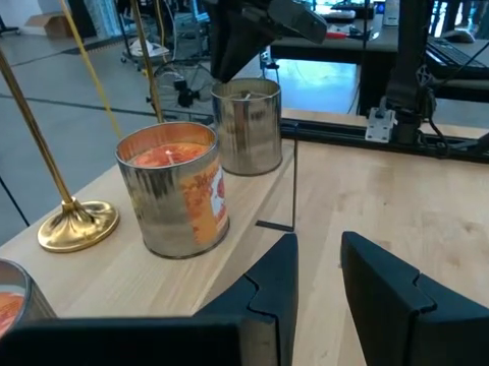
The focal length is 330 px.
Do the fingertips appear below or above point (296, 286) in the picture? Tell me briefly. The fingertips appear above point (296, 286) in the picture.
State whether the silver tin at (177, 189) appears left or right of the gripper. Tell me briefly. Left.
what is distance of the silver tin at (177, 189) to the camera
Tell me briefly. 23.3 cm from the camera.
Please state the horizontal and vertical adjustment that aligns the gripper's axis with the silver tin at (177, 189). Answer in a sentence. It's 8.7 cm to the left and 2.6 cm down in the gripper's frame.
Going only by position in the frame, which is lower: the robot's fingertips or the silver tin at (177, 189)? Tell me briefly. The robot's fingertips are lower in the frame.
